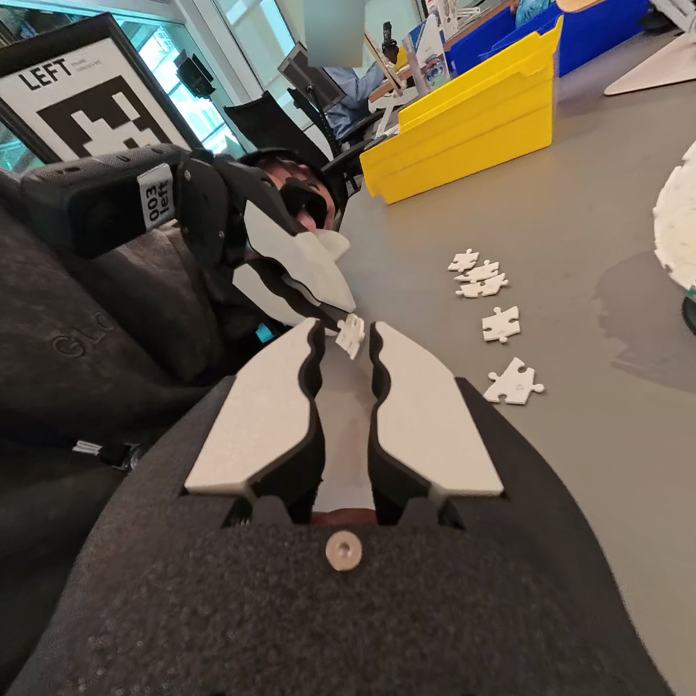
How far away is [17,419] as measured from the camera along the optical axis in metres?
0.214

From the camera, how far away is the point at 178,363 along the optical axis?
0.348 metres

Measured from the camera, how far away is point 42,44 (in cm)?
44.2

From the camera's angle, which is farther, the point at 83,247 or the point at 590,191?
the point at 590,191

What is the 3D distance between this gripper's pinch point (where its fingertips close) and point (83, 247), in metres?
0.149

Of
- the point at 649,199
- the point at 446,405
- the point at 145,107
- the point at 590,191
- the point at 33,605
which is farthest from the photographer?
the point at 145,107

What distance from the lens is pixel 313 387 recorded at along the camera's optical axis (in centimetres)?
10.3

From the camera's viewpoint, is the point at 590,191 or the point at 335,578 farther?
the point at 590,191

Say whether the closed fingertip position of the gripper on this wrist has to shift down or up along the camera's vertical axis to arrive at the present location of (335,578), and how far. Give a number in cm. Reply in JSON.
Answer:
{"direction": "down", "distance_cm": 4.6}

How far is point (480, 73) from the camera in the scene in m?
0.516

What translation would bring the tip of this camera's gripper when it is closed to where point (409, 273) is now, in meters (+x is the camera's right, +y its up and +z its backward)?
(0.077, 0.083, -0.221)

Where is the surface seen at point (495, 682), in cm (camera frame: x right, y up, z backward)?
(1.9, -4.3, -3.7)

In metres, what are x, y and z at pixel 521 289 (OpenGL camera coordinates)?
(0.153, 0.051, -0.257)

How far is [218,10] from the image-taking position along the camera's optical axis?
3.776 meters

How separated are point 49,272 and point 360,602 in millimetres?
351

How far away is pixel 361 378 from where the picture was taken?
28.1cm

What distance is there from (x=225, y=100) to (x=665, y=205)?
18.154ft

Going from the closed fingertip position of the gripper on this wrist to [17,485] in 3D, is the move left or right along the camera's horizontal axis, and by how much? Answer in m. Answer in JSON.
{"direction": "left", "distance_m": 0.226}

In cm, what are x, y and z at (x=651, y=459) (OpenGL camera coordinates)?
(14.7, -5.4, -14.2)

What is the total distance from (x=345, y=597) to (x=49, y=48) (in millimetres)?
785

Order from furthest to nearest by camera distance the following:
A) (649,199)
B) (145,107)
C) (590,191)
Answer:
(145,107), (590,191), (649,199)

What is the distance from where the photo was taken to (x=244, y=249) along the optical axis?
21.8 cm

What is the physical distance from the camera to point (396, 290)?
35.2 centimetres

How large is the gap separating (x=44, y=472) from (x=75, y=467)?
0.017 metres

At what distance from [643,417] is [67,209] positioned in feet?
1.013

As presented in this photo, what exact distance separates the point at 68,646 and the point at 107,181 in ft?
0.633

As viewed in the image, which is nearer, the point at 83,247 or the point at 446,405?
the point at 446,405
